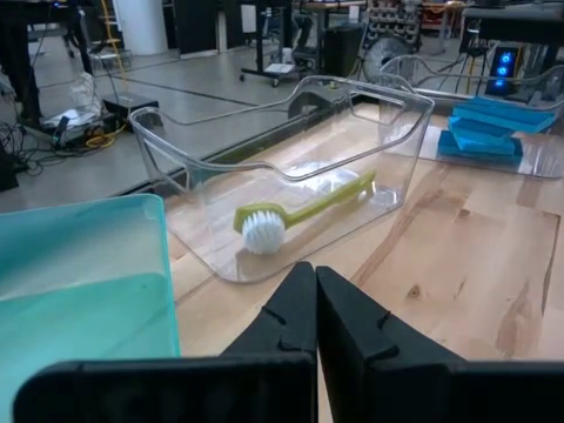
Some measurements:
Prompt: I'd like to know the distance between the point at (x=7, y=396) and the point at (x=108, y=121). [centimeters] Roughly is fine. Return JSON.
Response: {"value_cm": 280}

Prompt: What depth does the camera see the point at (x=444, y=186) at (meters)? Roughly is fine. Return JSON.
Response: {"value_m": 0.47}

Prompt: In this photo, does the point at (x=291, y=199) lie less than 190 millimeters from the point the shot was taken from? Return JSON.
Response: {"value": false}

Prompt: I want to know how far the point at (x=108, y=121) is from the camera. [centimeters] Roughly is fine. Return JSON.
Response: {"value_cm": 271}

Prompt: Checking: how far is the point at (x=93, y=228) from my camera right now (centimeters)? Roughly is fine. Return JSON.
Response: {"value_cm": 30}

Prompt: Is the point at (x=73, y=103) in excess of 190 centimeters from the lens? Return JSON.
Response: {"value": true}

